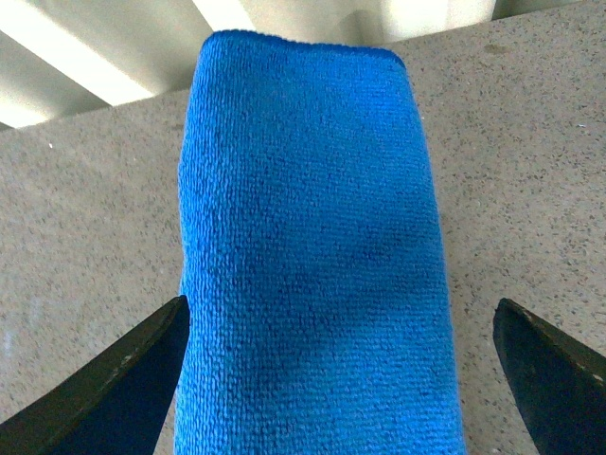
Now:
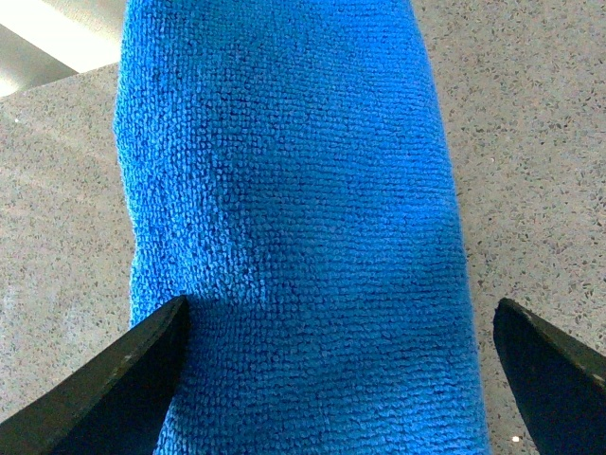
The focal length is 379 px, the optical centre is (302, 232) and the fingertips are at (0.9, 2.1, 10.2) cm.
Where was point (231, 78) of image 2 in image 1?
[274, 142]
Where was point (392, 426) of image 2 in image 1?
[386, 416]
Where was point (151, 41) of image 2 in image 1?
[214, 108]
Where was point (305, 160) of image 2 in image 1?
[326, 209]
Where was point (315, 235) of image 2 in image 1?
[329, 269]
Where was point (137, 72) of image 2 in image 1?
[202, 130]
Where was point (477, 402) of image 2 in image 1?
[454, 403]
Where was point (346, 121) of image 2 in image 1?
[357, 180]
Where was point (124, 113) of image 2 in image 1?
[189, 159]
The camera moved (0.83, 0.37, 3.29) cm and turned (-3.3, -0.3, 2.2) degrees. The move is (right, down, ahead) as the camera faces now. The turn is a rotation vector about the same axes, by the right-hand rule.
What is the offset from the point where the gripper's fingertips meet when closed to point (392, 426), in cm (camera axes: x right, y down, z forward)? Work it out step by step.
In image 1: (386, 416)
Lens distortion: small
Without the rotation = (386, 416) rotated by (3.3, 0.3, -2.2) degrees = (392, 387)
Disparity in y = 387 - 426 = -39 px
Pixels from centre = 387 - 232 = 155 px
Depth = (focal length * move down - pixels from centre * move ahead) / disparity = (379 * 0.37 - 155 * 3.29) / (-39) = (140.23 - 509.95) / (-39) = -369.72 / (-39) = 9.5 cm
Right of the camera = (x - centre x) * depth / focal length = (392 - 302) * 9.5 / 379 = 2.3 cm
Down from the camera = (y - centre y) * depth / focal length = (426 - 232) * 9.5 / 379 = 4.9 cm
From the fingertips = (right, down, depth) - fingertips = (2.3, 4.9, 9.5) - (0.9, 2.1, 10.2) = (1.4, 2.8, -0.7) cm
Between the fingers? no
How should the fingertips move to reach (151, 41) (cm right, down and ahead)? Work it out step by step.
In image 1: (214, 108)
Lens distortion: small
Without the rotation = (214, 108) rotated by (3.3, 0.3, -2.2) degrees = (209, 87)
Disparity in x = 209 - 151 = 58 px
Pixels from centre = 209 - 302 = -93 px
Depth = (focal length * move right - pixels from centre * move ahead) / disparity = (379 * 0.83 - (-93) * 3.29) / 58 = (314.57 - (-305.97)) / 58 = 620.54 / 58 = 10.7 cm
Right of the camera = (x - centre x) * depth / focal length = (151 - 302) * 10.7 / 379 = -4.3 cm
Down from the camera = (y - centre y) * depth / focal length = (41 - 232) * 10.7 / 379 = -5.4 cm
From the fingertips = (right, down, depth) - fingertips = (-4.3, -5.4, 10.7) - (0.9, 2.1, 10.2) = (-5.2, -7.5, 0.5) cm
Between the fingers? no
